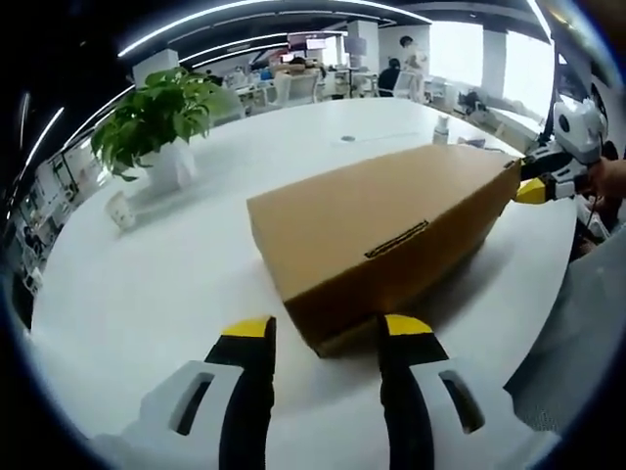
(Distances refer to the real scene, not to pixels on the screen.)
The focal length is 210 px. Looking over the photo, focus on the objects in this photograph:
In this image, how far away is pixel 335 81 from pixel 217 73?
11.592ft

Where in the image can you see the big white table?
(147,294)

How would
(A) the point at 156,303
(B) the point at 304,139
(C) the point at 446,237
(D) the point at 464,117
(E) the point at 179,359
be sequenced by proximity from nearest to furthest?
(C) the point at 446,237 → (E) the point at 179,359 → (A) the point at 156,303 → (B) the point at 304,139 → (D) the point at 464,117

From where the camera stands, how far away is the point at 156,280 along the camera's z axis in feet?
0.790

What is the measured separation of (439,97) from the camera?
351.9cm

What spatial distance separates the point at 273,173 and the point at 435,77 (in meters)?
5.079

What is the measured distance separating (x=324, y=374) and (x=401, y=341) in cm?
12.4

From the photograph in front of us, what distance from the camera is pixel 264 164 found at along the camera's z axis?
1.504ft

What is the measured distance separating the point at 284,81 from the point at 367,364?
7.549 ft

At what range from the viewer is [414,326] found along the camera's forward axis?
0.088m

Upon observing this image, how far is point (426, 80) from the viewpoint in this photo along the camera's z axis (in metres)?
3.363

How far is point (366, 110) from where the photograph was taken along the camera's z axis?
774 millimetres

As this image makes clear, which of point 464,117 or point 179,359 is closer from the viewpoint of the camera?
point 179,359

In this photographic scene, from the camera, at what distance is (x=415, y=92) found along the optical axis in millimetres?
2512

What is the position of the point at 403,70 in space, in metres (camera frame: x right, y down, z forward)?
(1.237, -2.343, 2.295)

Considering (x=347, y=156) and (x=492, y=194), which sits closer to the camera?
(x=492, y=194)

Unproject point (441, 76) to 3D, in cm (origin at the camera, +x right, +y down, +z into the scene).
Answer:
(287.2, -357.1, 335.1)

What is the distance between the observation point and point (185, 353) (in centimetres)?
16.6
